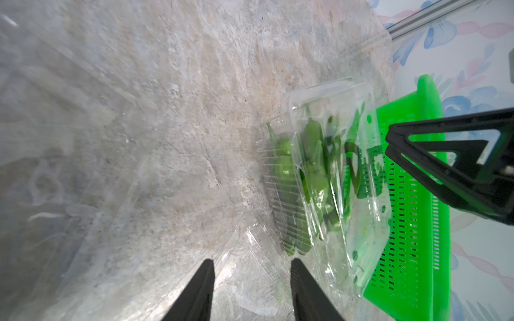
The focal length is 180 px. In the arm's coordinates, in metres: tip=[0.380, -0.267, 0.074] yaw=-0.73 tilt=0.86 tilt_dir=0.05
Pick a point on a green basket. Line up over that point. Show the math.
Green basket: pixel (407, 289)
Going straight down, the gripper lands at: (205, 238)
Error right in the picture ≈ 0.250 m
Error up in the picture ≈ -0.092 m
Picture right, in the arm's axes = (cos(yaw), sin(yaw)) = (cos(-0.73), sin(-0.73)) = (0.745, -0.667)
Picture up, in the arm's axes = (-sin(yaw), cos(yaw)) = (0.667, 0.745)
Move = error right × picture right + error up × picture up = 0.250 × (0.745, -0.667) + (-0.092) × (0.667, 0.745) = (0.125, -0.235) m
New position = tip + move = (0.380, -0.267) + (0.125, -0.235) = (0.505, -0.502) m
Length of the move = √(0.125² + (-0.235)²) = 0.266 m
Lined up before moving (within 0.02 m)? 0.266 ≥ 0.02, so no
